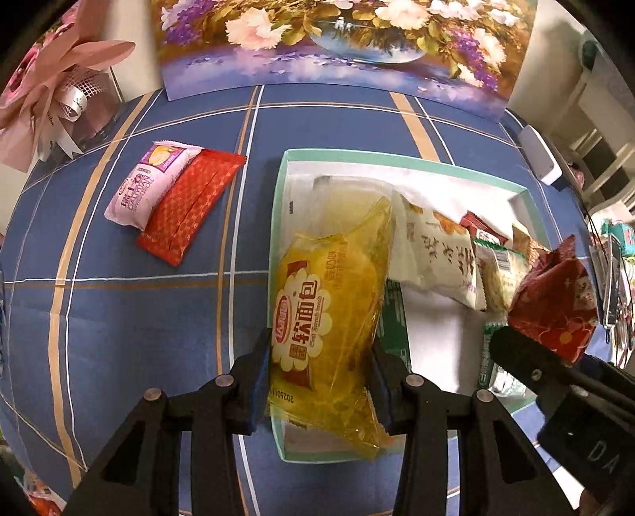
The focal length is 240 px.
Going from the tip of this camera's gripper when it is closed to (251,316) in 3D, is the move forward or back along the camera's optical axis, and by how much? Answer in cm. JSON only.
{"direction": "forward", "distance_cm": 3.9}

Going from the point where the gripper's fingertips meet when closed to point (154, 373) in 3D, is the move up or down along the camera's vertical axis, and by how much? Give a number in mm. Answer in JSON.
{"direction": "down", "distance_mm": 44}

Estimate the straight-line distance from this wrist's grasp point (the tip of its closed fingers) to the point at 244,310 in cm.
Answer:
6.7

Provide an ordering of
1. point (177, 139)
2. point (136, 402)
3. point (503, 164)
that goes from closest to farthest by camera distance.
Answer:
1. point (136, 402)
2. point (177, 139)
3. point (503, 164)

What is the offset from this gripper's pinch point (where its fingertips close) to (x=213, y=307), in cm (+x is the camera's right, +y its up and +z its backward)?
(-7.7, 0.9, -4.0)

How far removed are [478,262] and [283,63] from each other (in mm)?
346

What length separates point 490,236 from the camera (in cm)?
17.5

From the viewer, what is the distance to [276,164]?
219 millimetres

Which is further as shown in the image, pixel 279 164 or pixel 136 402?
pixel 279 164

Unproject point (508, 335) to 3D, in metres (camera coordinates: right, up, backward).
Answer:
(0.092, -0.030, -0.087)

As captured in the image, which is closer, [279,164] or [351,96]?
[279,164]

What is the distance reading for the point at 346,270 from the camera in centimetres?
9.7

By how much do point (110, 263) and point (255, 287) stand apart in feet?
0.512

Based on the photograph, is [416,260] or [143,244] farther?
[143,244]

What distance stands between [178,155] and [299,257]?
0.184 meters

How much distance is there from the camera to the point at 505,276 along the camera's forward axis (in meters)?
0.139

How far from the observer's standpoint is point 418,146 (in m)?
0.243

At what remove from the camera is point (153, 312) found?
0.165 meters

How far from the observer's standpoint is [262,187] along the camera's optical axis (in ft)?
0.683

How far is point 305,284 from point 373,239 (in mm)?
37

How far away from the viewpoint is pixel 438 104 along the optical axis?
29.1 cm

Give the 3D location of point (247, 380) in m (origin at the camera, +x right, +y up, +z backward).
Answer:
(-0.025, -0.038, -0.078)

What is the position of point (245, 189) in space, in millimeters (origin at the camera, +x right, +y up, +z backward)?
(-65, 75, -206)

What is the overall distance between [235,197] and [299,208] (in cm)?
6.9

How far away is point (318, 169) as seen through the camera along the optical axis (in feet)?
0.670

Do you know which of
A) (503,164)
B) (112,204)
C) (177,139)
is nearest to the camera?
(112,204)

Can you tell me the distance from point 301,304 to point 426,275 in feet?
0.278
